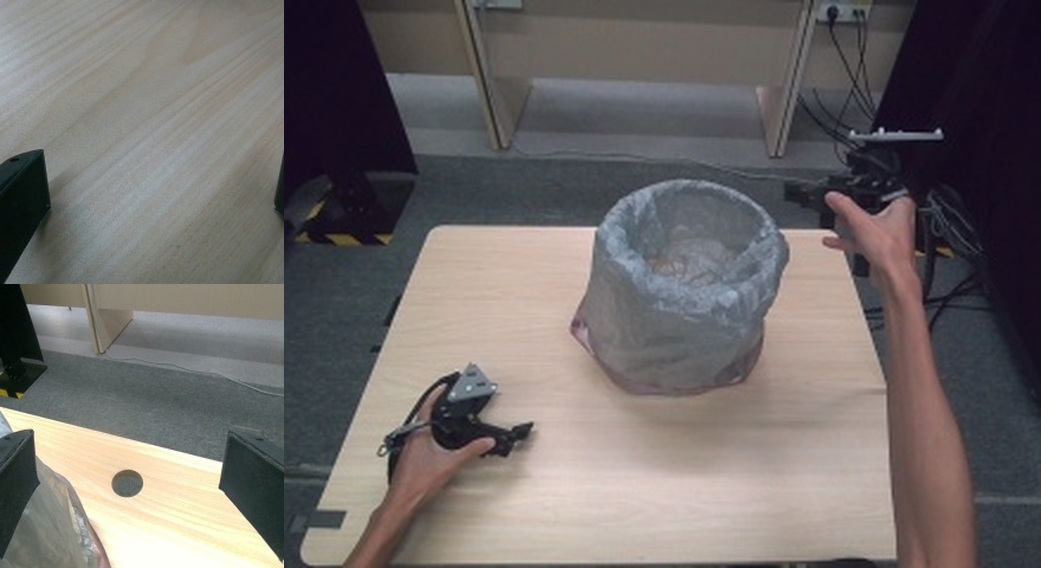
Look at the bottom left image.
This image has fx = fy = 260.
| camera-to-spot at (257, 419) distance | 1.34 m |
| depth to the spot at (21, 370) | 1.63 m |
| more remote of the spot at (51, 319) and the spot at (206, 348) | the spot at (51, 319) |
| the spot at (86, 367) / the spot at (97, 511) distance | 1.45 m |
